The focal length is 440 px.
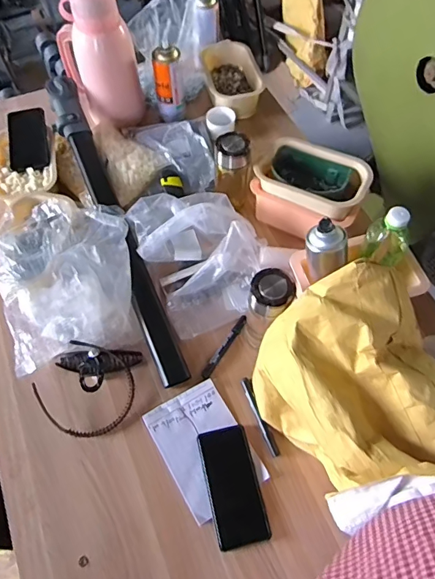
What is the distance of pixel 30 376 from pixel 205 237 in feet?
1.29

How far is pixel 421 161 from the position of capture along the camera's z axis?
994 millimetres

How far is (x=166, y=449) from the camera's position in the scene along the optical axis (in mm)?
693

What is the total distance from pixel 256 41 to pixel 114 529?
2379 mm

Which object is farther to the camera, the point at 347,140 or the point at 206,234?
the point at 347,140

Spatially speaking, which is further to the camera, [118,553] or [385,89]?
[385,89]

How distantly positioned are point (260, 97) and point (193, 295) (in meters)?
0.55

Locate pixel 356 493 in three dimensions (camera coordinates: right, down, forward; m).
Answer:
(0.158, 0.231, 0.504)

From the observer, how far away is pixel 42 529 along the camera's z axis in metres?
0.64

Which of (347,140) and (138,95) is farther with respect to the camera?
(347,140)

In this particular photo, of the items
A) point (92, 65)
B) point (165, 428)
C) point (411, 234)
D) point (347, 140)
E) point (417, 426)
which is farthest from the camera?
point (347, 140)

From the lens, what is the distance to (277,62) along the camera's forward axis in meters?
2.37

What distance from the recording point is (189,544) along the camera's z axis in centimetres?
63.3

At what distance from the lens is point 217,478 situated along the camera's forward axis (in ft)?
2.19

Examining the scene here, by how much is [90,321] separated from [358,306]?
43.5 centimetres

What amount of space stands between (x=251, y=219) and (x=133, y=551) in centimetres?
63.7

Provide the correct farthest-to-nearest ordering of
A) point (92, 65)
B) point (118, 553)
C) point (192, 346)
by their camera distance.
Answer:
point (92, 65)
point (192, 346)
point (118, 553)

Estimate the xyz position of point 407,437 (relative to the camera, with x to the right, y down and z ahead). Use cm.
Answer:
(22.7, 17.8, 53.2)

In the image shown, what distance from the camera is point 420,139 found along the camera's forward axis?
3.140 ft

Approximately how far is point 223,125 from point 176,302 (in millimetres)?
491

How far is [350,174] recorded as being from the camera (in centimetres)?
82.9

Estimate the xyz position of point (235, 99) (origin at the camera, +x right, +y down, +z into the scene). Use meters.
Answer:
(0.042, -0.440, 1.026)

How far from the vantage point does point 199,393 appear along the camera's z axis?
2.422ft
